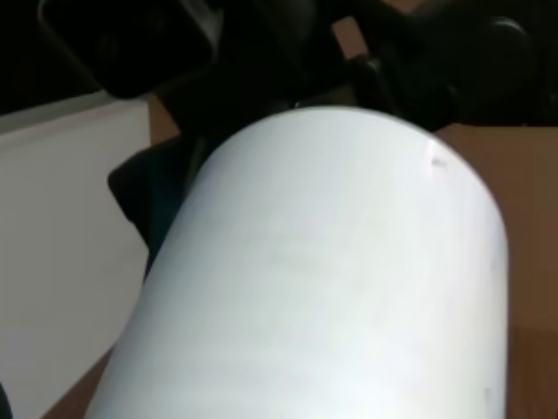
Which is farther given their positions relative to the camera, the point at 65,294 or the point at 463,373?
the point at 65,294

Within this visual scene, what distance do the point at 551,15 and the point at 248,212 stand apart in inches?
7.70

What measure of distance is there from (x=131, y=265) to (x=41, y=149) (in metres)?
0.285

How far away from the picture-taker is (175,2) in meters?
0.171

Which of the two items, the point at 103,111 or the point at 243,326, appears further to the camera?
the point at 103,111

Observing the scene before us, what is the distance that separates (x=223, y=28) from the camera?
0.189m

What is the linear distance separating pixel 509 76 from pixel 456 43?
0.084ft

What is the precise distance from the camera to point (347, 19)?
26.7 cm

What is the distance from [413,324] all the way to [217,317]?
1.16 inches

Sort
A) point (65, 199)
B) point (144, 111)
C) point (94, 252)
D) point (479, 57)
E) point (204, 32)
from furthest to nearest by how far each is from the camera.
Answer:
1. point (144, 111)
2. point (94, 252)
3. point (65, 199)
4. point (479, 57)
5. point (204, 32)

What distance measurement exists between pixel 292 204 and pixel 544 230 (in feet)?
2.959

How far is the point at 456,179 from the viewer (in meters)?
0.117

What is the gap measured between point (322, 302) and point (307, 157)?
34 mm

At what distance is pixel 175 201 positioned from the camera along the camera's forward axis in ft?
0.651

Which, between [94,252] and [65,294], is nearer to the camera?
[65,294]

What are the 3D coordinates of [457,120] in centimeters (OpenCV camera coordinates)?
(7.5, -3.7, 24.9)

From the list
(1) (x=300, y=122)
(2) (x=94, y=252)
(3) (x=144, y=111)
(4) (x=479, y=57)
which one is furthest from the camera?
(3) (x=144, y=111)

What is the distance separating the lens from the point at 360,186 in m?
0.107

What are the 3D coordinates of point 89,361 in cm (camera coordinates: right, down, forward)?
(-28.0, 22.2, 88.1)

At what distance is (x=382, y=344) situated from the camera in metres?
0.086

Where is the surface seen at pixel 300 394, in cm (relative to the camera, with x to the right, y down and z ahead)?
(0.3, 2.4, 7.8)

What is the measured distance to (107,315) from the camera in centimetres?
92.4

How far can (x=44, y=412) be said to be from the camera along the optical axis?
787 millimetres
